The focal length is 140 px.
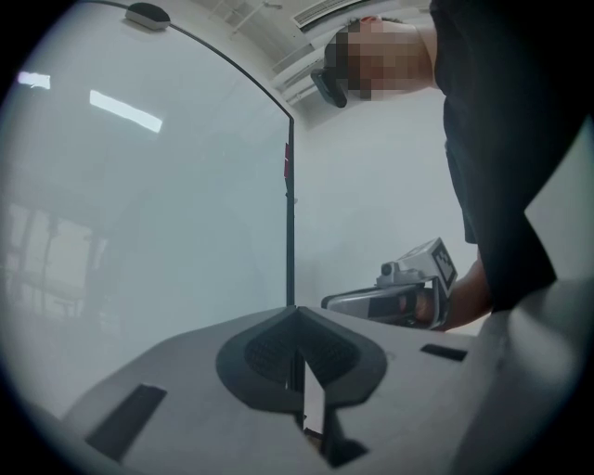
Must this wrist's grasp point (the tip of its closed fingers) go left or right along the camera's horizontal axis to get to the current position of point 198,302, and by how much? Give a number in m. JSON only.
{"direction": "left", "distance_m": 0.115}

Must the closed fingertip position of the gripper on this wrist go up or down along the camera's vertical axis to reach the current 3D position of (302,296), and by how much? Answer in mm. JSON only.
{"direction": "down", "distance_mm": 281}

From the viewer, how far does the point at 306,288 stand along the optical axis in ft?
2.65

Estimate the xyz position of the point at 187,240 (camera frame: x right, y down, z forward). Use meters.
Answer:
(-0.120, 0.003, 0.130)

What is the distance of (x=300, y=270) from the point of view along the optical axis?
79.7 centimetres

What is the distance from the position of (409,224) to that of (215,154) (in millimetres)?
828

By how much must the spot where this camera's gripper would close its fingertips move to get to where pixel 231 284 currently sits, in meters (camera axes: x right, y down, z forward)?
(-0.091, 0.005, 0.052)

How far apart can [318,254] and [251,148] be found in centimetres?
75.0

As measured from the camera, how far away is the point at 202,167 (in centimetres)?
15.3

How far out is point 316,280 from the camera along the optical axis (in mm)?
854

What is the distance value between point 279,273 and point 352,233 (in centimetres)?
66.9

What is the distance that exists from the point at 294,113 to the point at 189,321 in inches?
68.33

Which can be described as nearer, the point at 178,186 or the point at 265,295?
the point at 178,186

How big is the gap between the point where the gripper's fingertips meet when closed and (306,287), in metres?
0.74

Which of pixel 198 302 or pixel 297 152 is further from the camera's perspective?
pixel 297 152

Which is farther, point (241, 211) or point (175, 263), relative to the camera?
point (241, 211)

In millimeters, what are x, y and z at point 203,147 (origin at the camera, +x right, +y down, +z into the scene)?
(-131, -127, 154)

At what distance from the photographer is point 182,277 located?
11.9 cm

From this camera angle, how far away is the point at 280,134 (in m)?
0.32

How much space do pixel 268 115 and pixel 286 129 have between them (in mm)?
69

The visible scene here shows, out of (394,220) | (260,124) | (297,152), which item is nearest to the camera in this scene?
(260,124)

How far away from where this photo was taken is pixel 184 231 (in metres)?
0.13

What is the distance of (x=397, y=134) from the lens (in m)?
0.72

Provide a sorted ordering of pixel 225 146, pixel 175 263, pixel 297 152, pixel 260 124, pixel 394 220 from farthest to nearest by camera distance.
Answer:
pixel 297 152, pixel 394 220, pixel 260 124, pixel 225 146, pixel 175 263

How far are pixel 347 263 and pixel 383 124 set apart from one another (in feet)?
3.55

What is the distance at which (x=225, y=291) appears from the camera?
15.4cm

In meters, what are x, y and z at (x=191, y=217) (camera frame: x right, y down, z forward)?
(-0.121, -0.024, 0.137)
